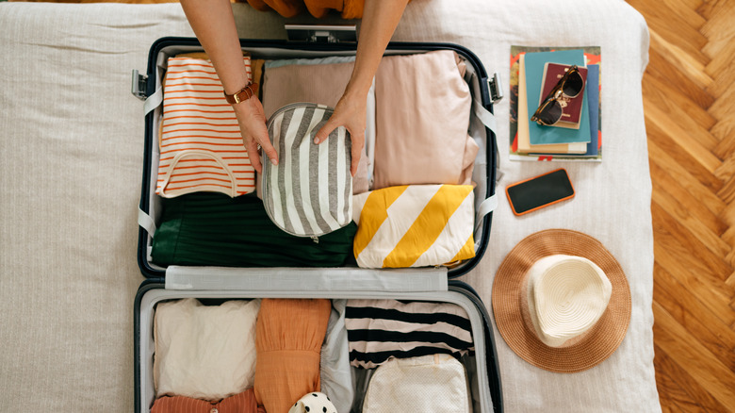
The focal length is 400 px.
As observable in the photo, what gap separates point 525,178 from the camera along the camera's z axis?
3.86 ft

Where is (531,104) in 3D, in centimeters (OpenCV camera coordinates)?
(48, -30, 117)

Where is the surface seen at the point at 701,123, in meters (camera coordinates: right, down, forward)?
(1.19, -0.30, 1.43)

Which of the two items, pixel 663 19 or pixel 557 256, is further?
pixel 663 19

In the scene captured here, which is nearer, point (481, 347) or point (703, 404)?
point (481, 347)

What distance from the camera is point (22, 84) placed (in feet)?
3.84

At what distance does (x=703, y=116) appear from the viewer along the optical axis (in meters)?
1.44

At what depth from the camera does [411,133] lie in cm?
102

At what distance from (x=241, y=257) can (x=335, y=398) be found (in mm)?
445

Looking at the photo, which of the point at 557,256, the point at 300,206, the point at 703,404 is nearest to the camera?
the point at 300,206

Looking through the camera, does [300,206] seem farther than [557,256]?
No

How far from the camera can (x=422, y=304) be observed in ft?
3.48

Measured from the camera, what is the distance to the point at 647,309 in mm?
1115

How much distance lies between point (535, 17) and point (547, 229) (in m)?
0.63

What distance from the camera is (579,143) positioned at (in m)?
1.14

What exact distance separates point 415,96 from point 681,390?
133 centimetres

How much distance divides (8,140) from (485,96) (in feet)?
4.41

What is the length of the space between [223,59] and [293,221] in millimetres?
361

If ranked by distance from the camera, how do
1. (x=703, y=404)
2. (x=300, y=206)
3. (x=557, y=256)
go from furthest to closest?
(x=703, y=404) > (x=557, y=256) > (x=300, y=206)

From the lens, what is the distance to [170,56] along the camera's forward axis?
1094 millimetres

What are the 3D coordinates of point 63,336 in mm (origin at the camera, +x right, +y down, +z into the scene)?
(-843, 360, 1115)

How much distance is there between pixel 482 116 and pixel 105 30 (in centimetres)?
112

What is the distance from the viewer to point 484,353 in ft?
3.34
